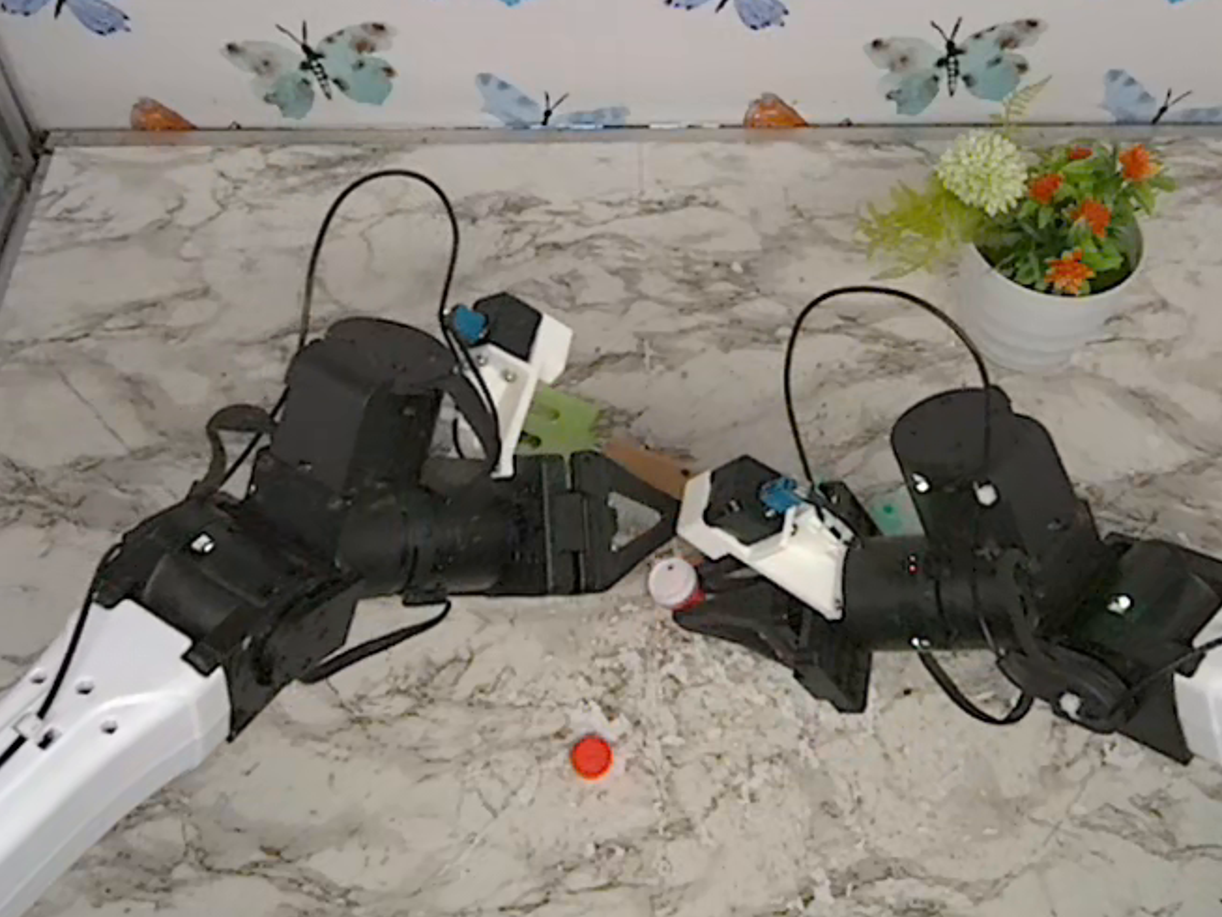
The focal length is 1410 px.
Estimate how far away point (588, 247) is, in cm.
116.1
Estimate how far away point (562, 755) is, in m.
0.891
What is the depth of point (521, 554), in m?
0.662
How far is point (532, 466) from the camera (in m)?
0.657
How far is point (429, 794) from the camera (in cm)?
88.1
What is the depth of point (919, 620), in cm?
67.1
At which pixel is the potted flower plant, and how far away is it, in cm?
(1039, 238), 99.7 cm
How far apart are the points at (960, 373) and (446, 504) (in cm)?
54.8
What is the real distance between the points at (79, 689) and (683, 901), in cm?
46.5
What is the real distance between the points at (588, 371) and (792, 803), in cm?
35.2
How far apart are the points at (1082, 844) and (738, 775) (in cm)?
21.0
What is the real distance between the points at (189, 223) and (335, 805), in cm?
52.0
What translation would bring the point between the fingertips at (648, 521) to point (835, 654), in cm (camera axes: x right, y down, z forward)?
9.1, 5.6, -5.3
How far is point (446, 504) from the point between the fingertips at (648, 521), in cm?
13.9
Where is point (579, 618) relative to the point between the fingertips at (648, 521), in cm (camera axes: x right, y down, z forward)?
-4.3, 10.3, 20.8
